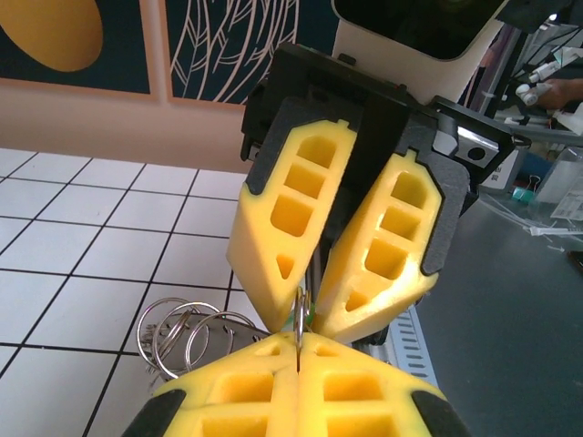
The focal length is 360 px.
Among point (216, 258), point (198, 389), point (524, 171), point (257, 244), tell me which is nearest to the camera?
point (198, 389)

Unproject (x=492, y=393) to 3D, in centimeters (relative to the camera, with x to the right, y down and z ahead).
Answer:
(21.8, 18.7, 38.4)

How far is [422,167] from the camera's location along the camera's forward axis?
4.57 inches

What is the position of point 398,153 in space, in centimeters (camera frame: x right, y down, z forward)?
(3.5, -2.2, 11.6)

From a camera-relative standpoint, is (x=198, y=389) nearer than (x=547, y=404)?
Yes

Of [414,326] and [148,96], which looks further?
[148,96]

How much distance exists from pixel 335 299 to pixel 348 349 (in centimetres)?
1.8

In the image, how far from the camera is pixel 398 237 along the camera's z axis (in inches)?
4.16

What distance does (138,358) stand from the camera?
1.217 ft

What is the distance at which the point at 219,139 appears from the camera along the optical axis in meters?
0.720

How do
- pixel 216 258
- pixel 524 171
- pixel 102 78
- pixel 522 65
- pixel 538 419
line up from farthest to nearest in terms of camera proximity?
pixel 524 171 → pixel 102 78 → pixel 522 65 → pixel 216 258 → pixel 538 419

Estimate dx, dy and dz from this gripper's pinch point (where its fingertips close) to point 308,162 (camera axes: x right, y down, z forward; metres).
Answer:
(0.004, -0.052, 0.015)

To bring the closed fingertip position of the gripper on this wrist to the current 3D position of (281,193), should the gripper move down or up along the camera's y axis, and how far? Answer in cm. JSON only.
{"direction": "up", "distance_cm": 4.2}

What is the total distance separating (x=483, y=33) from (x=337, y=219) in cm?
8.3

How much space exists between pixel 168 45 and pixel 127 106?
0.477 feet

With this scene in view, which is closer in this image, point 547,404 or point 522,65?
point 547,404

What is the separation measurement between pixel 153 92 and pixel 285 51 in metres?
0.627

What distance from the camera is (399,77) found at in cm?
13.8

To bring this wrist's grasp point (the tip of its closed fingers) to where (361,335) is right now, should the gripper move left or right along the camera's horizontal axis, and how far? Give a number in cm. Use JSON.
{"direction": "right", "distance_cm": 2.0}

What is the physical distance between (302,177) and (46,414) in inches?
14.08

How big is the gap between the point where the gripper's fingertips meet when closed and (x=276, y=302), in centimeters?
1.4

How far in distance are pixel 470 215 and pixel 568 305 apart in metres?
0.215

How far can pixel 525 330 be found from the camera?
460 mm

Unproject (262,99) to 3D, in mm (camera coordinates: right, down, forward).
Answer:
(-10, -47, 140)

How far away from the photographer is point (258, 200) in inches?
4.02

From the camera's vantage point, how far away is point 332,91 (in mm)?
128

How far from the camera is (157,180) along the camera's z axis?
63.8cm
